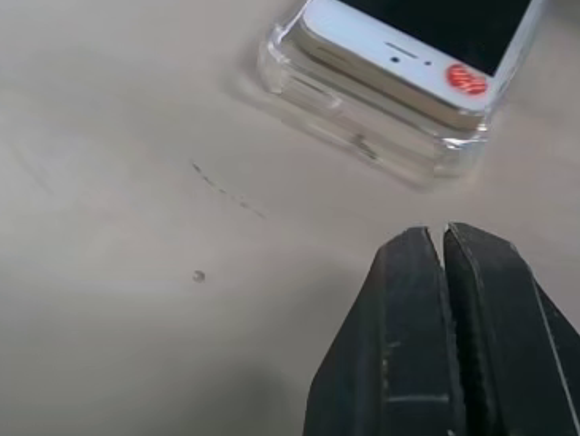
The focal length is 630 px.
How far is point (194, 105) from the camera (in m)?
0.140
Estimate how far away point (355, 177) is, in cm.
14.4
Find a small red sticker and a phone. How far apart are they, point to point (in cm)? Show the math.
Small red sticker: pixel (466, 80), depth: about 15.4 cm
Phone: pixel (426, 13), depth: about 16.6 cm
Difference across the image: about 2.2 cm
Depth difference = 16.6 - 15.4 = 1.2 cm
Straight-line distance = sqrt(difference across the image^2 + depth difference^2) = sqrt(2.2^2 + 1.2^2) = 2.5 cm
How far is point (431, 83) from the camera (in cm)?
15.0
